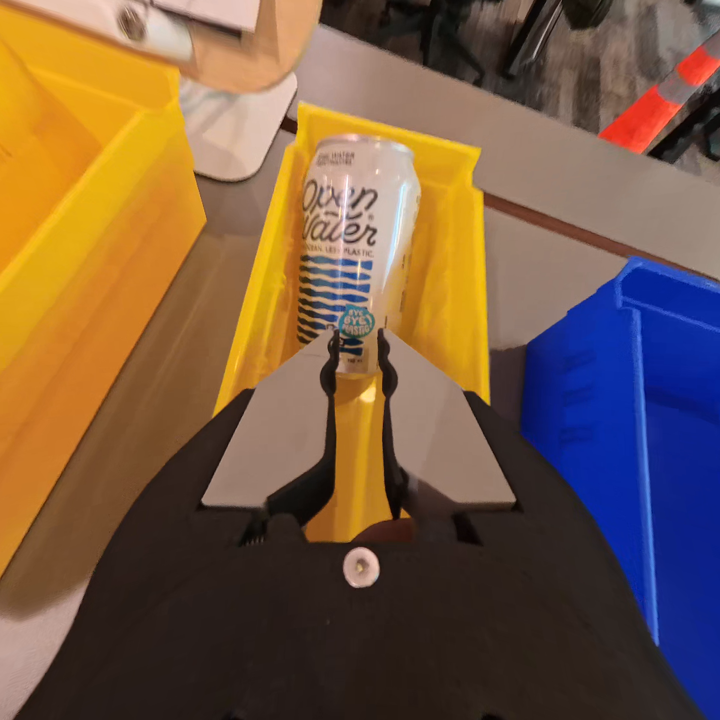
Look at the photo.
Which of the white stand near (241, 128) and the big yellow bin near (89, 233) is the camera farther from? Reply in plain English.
Looking at the white stand near (241, 128) and the big yellow bin near (89, 233), the one further back is the white stand.

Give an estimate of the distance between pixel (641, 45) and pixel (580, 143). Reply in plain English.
From pixel (641, 45) to pixel (580, 143) it is 303.7 centimeters.

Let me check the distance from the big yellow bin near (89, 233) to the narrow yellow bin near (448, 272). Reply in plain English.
Between the big yellow bin near (89, 233) and the narrow yellow bin near (448, 272), the distance is 17.9 centimeters.

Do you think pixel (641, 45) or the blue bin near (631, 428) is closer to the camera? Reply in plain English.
Checking pixel (641, 45) against the blue bin near (631, 428), the one with less depth is the blue bin near (631, 428).

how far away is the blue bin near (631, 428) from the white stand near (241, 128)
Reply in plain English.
The distance separating the white stand near (241, 128) and the blue bin near (631, 428) is roughly 36.7 centimeters.

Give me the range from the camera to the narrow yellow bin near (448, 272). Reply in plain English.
From where the picture was taken, the narrow yellow bin near (448, 272) is about 17.3 centimeters away.

